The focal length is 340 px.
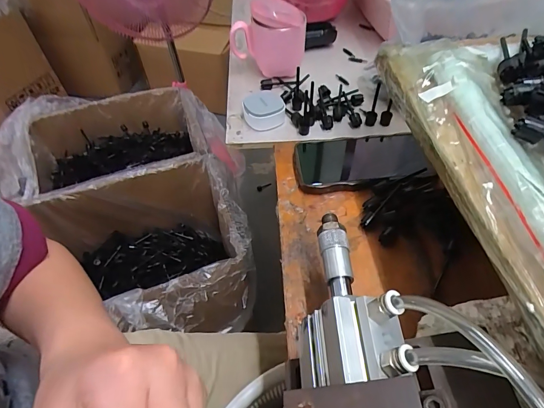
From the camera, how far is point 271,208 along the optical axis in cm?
130.9

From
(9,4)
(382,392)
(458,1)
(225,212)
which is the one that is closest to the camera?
(382,392)

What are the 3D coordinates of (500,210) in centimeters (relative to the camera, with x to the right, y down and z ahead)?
(13.1, 0.4, 19.1)

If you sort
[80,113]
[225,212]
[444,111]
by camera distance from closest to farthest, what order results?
[444,111], [225,212], [80,113]

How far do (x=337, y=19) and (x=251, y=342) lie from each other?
0.59 m

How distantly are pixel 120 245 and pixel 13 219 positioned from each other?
2.081 feet

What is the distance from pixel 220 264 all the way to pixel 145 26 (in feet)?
2.29

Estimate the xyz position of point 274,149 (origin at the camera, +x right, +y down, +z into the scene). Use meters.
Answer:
(0.004, -0.072, 0.455)

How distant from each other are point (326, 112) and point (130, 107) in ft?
2.40

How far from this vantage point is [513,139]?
0.715 feet

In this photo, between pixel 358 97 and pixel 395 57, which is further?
pixel 358 97

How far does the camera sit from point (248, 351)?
1.574 ft

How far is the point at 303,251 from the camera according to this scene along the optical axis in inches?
13.70

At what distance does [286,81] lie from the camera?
1.741ft

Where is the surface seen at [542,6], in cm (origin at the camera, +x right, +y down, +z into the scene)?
(41.9, -30.7, 51.9)

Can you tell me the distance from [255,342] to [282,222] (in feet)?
0.75

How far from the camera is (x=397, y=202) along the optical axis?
361 millimetres

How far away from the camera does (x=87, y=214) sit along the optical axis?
32.26 inches

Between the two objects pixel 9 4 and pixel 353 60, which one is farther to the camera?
pixel 9 4

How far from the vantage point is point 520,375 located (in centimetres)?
15.0

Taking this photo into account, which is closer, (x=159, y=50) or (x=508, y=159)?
(x=508, y=159)

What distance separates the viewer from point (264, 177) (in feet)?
4.43

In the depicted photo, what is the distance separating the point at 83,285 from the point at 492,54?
0.39 metres
